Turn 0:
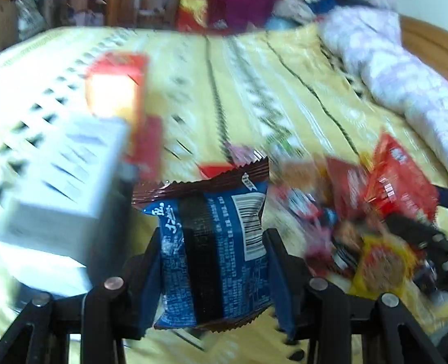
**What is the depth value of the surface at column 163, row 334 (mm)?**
192 mm

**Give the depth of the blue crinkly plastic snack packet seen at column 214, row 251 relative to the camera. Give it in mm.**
100 mm

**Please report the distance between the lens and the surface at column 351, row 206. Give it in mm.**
303 mm

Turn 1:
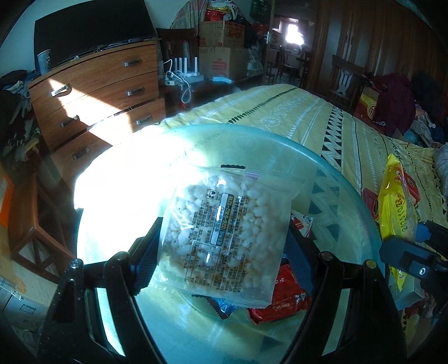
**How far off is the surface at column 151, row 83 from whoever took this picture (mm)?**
856 mm

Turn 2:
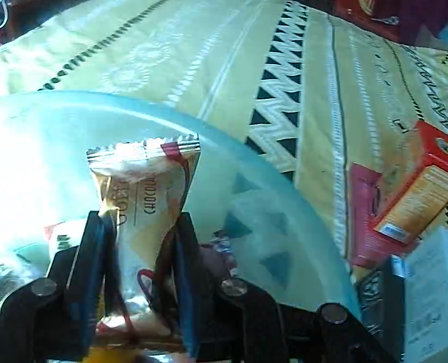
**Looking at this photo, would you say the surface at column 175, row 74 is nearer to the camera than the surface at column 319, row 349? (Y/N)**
N

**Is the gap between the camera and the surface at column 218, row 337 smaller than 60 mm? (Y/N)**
N

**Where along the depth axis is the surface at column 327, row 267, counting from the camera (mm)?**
221 mm

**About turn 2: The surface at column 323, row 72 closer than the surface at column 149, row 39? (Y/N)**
N

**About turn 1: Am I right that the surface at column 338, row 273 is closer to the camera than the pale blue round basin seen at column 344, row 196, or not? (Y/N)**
Y

